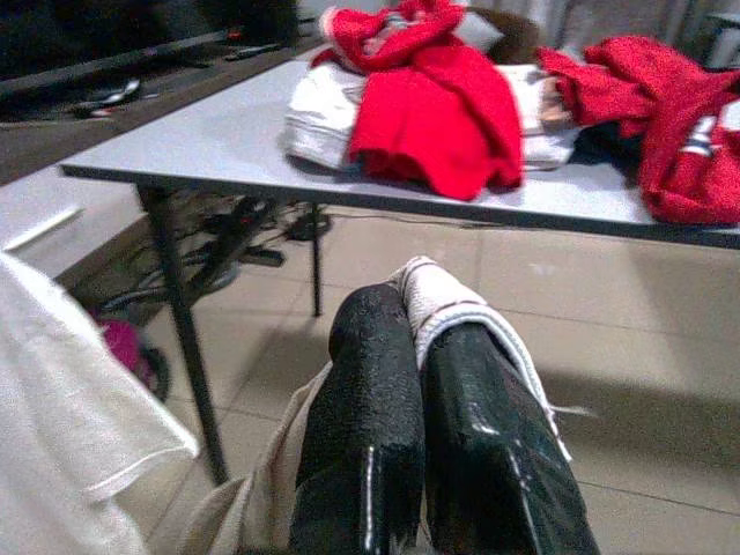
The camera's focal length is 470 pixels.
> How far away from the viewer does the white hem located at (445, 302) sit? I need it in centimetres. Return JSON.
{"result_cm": 7.7}
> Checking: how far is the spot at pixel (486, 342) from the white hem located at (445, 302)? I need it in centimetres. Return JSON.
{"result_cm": 1.0}
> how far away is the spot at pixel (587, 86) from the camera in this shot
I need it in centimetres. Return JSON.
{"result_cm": 47.1}
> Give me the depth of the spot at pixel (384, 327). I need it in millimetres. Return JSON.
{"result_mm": 73}
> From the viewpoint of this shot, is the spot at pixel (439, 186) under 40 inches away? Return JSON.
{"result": true}
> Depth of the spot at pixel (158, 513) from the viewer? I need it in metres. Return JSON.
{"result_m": 0.868}
